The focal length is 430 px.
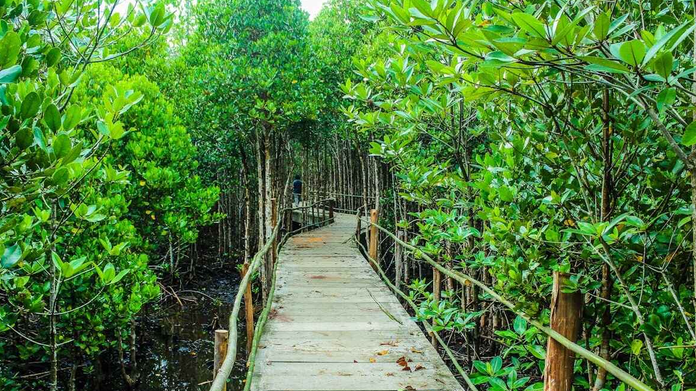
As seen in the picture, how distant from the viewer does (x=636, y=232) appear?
5.81 ft

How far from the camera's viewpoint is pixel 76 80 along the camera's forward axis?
2181mm

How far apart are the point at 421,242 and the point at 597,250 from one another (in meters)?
8.27

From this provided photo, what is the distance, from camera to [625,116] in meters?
2.01

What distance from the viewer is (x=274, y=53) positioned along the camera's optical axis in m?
9.17

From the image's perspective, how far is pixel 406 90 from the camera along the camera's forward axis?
3192 millimetres

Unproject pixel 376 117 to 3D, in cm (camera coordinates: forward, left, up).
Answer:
(369, -24, 67)

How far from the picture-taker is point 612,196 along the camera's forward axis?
7.19 ft

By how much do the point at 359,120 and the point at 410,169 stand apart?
874 millimetres

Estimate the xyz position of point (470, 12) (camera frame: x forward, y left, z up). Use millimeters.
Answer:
(2063, -596, 892)

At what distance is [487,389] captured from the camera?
2.36 meters

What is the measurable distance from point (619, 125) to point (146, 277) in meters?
5.94

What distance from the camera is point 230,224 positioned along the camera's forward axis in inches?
622

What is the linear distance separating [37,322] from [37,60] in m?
5.22

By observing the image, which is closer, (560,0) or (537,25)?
(537,25)

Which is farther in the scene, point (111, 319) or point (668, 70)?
point (111, 319)

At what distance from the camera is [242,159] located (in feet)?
40.2

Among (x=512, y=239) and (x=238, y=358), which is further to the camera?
(x=238, y=358)

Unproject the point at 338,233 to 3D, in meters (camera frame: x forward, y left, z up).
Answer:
(11.59, 0.26, -1.04)

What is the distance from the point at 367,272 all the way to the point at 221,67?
5231 mm

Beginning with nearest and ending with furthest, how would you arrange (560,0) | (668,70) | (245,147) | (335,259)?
(668,70), (560,0), (335,259), (245,147)

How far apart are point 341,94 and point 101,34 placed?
9.06 meters

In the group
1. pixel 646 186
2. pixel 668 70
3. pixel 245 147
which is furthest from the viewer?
pixel 245 147
